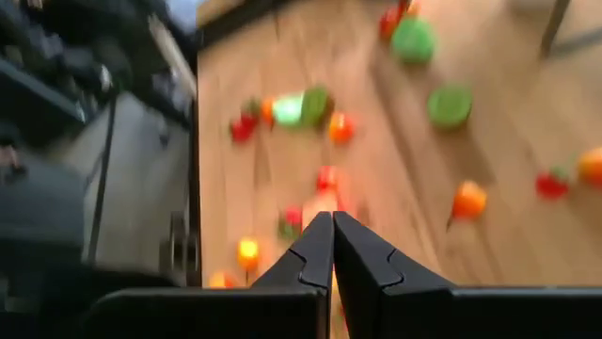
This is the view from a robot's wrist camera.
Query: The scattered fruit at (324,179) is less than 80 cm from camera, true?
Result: yes
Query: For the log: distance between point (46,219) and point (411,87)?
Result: Around 214.2 cm.
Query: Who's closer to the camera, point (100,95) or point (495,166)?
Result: Point (495,166), by the look of it.
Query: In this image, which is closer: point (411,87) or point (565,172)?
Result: I'd say point (565,172).
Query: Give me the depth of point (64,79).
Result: I'd estimate 63.2 cm.
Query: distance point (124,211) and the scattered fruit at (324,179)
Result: Straight line: 185.1 cm.
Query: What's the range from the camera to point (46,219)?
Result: I'd estimate 172.6 cm.
